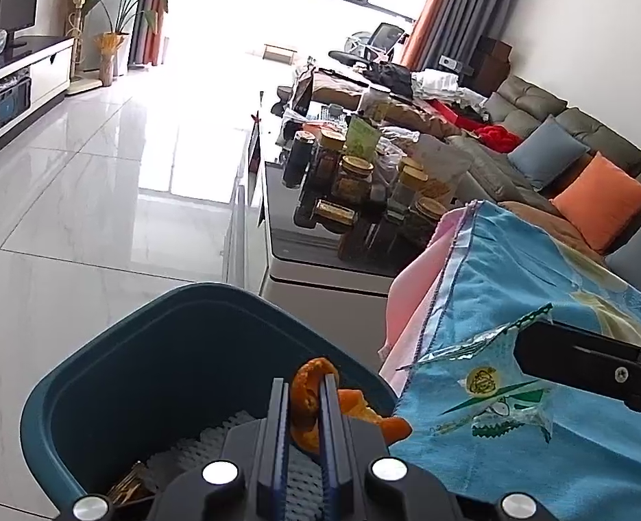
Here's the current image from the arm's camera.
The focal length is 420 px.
Prompt: What is the distance between the camera and pixel 557,419?
A: 37.0 centimetres
B: 22.2 centimetres
Response: B

Prompt: what is distance of pixel 31,71 to the camera
A: 258.9 centimetres
B: 409.7 centimetres
C: 163.6 centimetres
D: 648.3 centimetres
Response: C

Prompt: From where this photo was taken, how far away is pixel 60,275?
A: 56.2 centimetres
B: 110.2 centimetres
Response: B

Prompt: What depth does the camera see pixel 481,151 at?
A: 205.5 centimetres
B: 318.3 centimetres
Response: A

Prompt: How much extra depth does pixel 371,143 have over pixel 238,343?
A: 122.0 centimetres
B: 82.1 centimetres
C: 55.3 centimetres
Response: B

Prompt: What's the camera's distance to pixel 584,44?
A: 150.2 centimetres
B: 101.5 centimetres
C: 222.3 centimetres
D: 329.0 centimetres
Response: C

